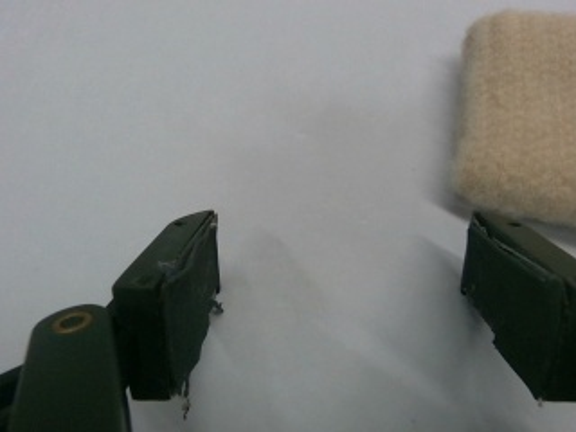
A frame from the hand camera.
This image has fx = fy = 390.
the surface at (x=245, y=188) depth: 12.6 centimeters
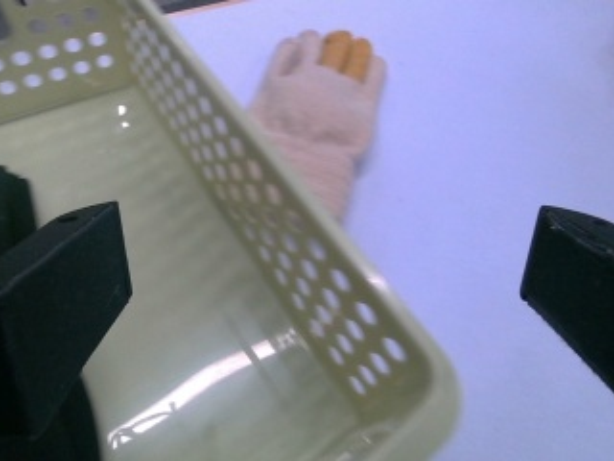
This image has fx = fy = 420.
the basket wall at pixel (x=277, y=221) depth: 18.8 centimeters
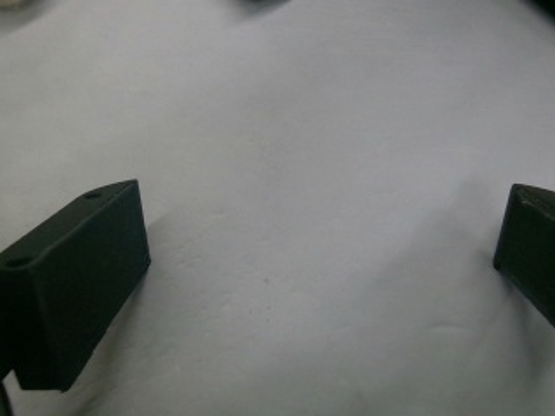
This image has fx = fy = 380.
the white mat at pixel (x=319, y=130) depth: 11.4 centimeters
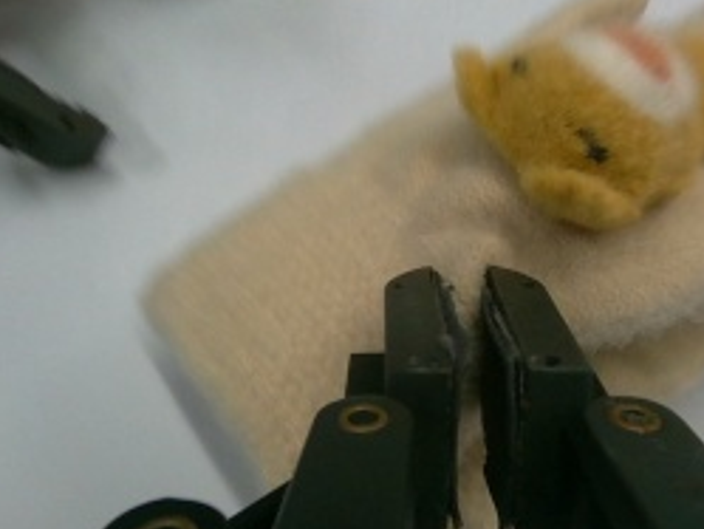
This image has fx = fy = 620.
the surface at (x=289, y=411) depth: 12.5 centimeters
